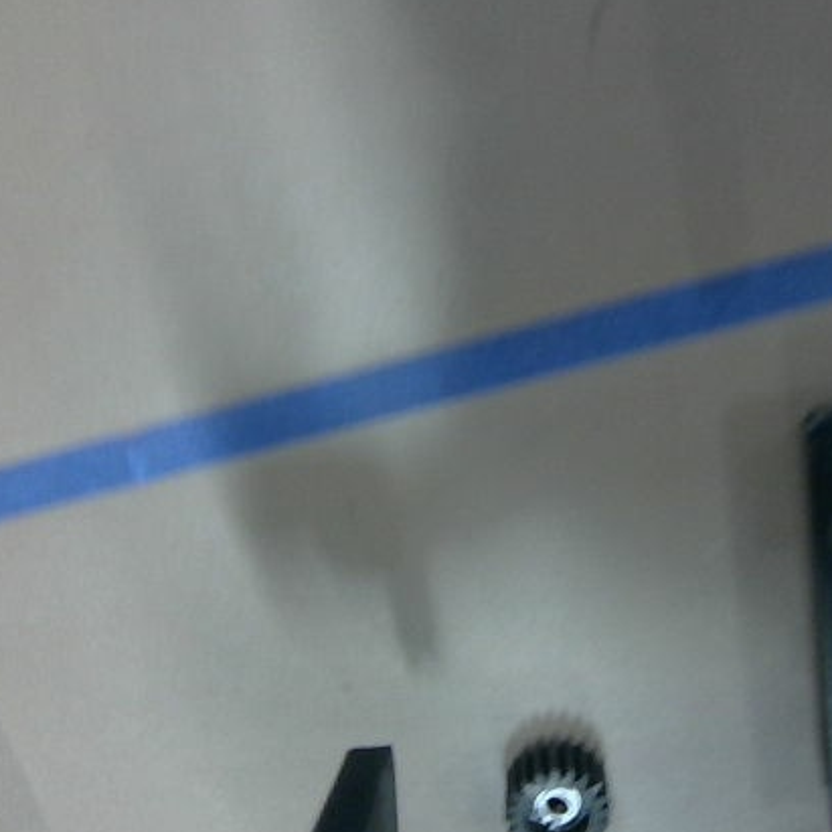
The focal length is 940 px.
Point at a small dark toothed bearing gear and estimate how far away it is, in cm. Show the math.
Pixel: (557, 790)
Opposite edges: (507, 799), (608, 799)
Apparent span = 608 - 507 = 101 px
True span ≈ 2.3 cm
Depth = focal length * true span / apparent span = 940 * 2.3 / 101 = 21.4 cm
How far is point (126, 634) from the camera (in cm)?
21.0
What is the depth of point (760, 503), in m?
0.199
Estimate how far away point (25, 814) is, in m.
0.223
